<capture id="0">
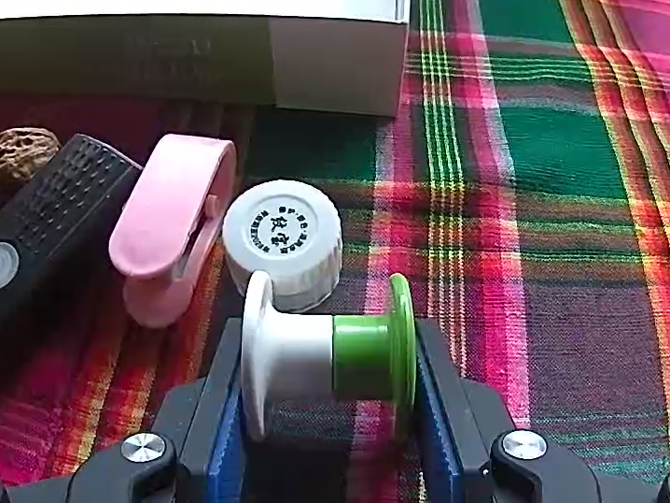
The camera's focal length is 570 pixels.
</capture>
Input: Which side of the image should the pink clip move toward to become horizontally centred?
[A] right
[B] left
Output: A
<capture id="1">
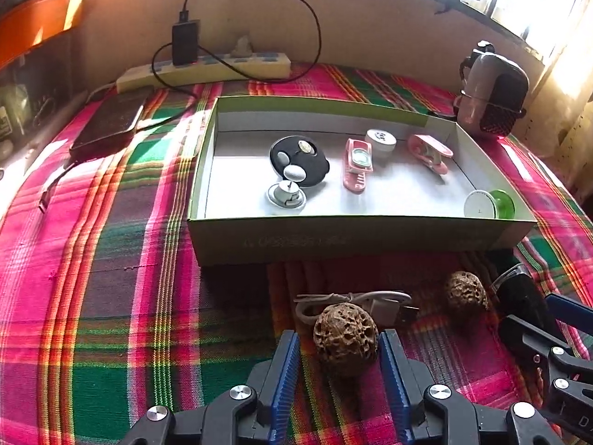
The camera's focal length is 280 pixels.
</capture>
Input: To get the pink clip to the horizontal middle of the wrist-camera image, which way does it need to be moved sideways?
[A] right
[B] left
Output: B
